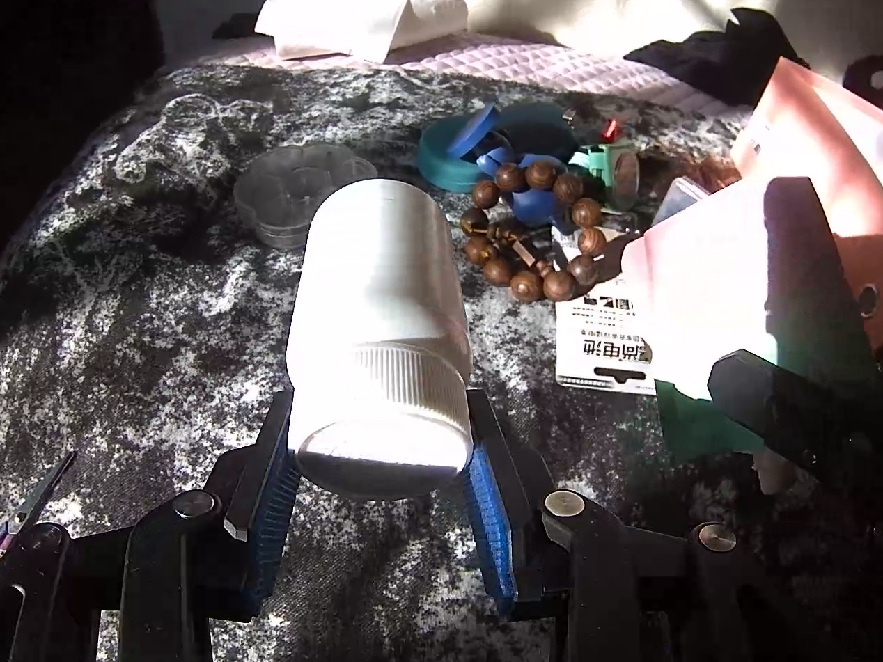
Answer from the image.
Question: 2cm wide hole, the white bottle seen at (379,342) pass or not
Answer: No.

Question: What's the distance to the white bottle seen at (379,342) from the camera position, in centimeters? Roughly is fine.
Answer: 9cm.

